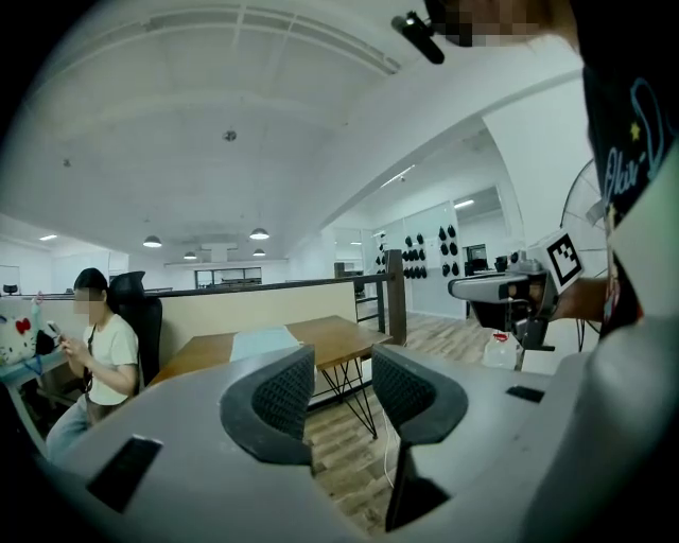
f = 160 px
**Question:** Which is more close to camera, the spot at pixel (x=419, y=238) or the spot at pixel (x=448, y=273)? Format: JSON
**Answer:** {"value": "spot at pixel (x=448, y=273)"}

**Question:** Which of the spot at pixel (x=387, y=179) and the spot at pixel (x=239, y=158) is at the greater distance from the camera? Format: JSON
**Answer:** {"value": "spot at pixel (x=239, y=158)"}

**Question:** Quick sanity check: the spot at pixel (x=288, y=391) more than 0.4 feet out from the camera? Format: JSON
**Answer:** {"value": false}

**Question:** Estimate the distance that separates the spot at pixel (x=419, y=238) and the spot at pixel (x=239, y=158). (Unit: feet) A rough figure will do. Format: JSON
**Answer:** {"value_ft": 14}

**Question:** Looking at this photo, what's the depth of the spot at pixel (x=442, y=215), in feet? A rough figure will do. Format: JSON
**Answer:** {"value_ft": 9}

